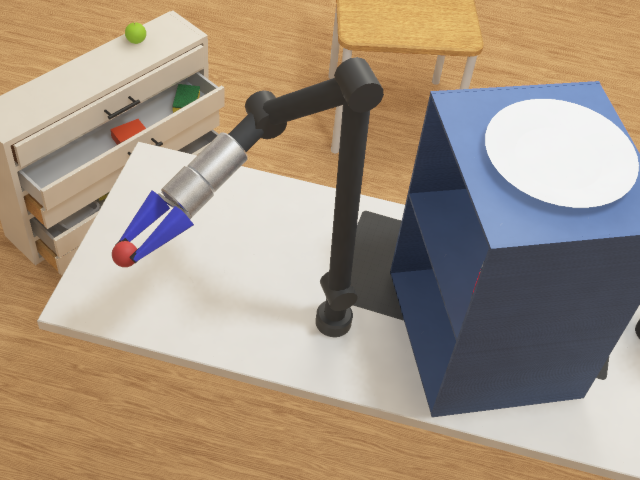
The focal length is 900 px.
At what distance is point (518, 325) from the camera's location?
1408 mm

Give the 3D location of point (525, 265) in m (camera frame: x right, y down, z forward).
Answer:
(0.294, 0.036, 1.283)

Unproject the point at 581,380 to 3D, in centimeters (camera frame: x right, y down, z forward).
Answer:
(46.4, 24.9, 159.3)

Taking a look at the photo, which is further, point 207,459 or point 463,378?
point 207,459

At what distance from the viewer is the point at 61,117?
2.34 metres

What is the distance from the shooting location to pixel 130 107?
2.44 metres

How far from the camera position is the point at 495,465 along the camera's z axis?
2.32 meters

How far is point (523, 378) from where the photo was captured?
1548mm

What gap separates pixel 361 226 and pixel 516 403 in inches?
19.41

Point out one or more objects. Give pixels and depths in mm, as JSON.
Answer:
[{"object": "ball", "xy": [123, 253], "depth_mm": 1336}]

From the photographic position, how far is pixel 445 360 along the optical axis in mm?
1672

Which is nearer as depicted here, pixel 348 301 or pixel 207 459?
pixel 348 301

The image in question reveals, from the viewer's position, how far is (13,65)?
3165mm

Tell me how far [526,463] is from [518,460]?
0.070 feet

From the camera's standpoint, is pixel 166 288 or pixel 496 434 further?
pixel 166 288

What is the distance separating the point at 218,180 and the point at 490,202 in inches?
16.17

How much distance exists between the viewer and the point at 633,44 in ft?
11.58

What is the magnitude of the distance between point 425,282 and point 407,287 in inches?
1.57
